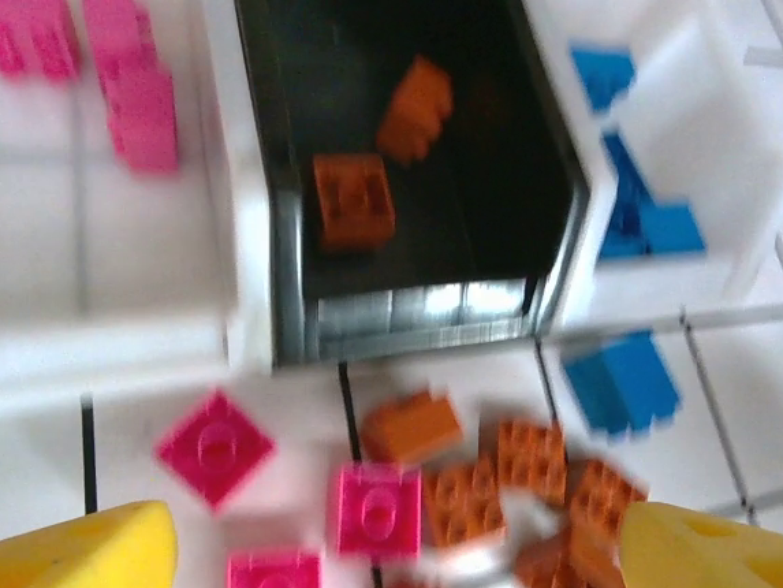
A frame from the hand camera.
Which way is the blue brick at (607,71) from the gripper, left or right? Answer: right
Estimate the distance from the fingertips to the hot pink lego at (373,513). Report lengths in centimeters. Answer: 11.2
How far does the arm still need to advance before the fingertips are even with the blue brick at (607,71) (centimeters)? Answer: 26.2
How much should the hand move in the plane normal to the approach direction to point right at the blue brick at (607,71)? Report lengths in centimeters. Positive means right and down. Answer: 11.9, -6.9
